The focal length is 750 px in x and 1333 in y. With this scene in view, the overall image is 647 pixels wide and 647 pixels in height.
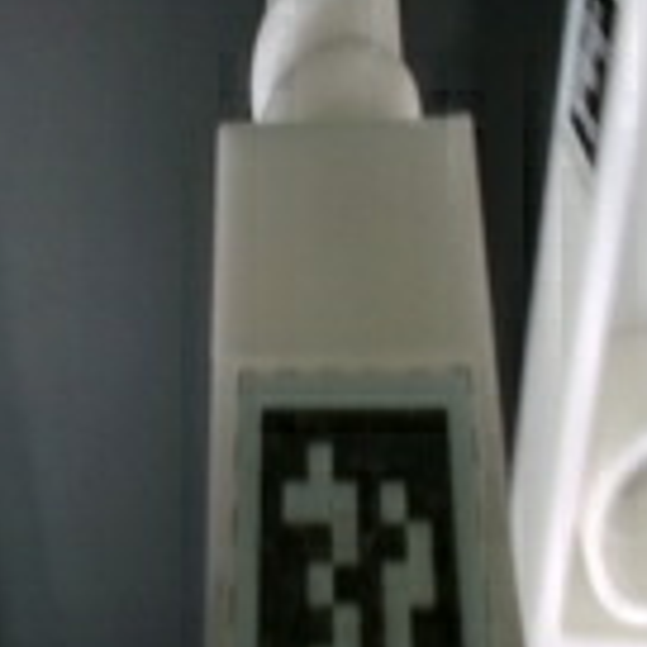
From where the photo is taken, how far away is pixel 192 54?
179 millimetres

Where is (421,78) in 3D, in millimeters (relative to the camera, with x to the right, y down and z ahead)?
(23, -32, 179)

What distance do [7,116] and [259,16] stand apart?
64mm

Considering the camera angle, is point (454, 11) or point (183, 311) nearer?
point (454, 11)

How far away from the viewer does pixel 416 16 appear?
0.175 meters

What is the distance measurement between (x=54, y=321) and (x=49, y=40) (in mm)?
42

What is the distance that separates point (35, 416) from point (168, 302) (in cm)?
4.4

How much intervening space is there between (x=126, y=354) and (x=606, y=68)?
123 millimetres

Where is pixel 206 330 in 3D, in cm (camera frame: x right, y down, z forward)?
(-3.1, 0.1, 19.7)

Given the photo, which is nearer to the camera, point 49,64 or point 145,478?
point 49,64

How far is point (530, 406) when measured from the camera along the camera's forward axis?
0.626 ft

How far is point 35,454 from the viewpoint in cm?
20.8

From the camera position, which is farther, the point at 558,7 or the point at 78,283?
the point at 78,283

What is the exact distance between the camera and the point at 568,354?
16.9cm

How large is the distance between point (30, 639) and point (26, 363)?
54 millimetres

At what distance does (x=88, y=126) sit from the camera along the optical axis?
0.184 m

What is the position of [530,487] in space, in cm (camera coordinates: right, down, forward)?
(5.2, 2.3, 18.9)

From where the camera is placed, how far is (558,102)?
0.582ft

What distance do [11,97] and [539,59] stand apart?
126mm

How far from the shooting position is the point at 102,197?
0.189 metres

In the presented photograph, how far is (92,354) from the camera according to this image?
0.656ft
